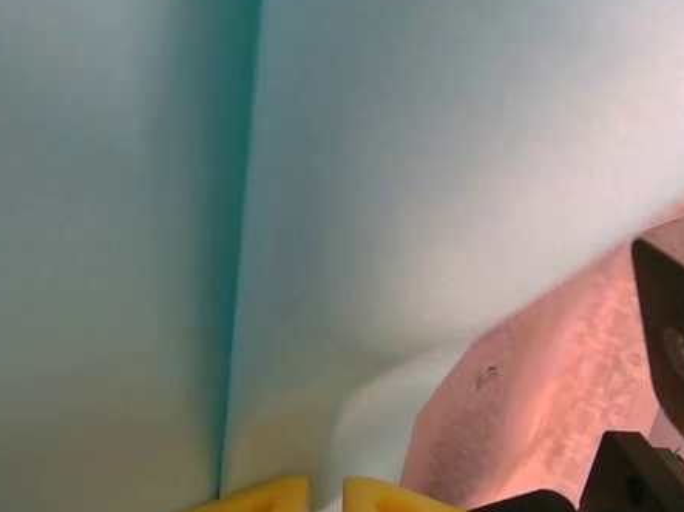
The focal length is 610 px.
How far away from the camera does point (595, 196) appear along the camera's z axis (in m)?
0.082

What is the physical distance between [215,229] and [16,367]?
0.079 feet

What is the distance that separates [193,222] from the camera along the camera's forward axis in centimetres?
6.3

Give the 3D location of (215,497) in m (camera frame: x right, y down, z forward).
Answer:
(-0.017, 0.033, 0.080)

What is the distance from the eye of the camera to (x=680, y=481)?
0.354ft

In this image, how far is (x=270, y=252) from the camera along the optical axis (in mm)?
74

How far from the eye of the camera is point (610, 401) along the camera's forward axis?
314mm

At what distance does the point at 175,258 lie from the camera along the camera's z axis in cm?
6.2

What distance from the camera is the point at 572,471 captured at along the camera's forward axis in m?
0.289

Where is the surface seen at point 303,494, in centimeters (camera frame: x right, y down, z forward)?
(-0.5, 3.2, 8.1)

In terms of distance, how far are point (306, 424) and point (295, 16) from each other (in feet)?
0.184

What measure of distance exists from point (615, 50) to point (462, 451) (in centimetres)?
11.2

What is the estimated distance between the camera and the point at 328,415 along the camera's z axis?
0.092 metres

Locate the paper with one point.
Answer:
(454, 139)

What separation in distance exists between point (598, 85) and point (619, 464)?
0.271ft

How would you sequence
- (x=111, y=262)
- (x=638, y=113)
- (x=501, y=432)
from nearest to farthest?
(x=111, y=262)
(x=638, y=113)
(x=501, y=432)

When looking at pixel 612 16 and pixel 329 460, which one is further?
pixel 329 460

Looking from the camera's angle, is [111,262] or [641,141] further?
[641,141]
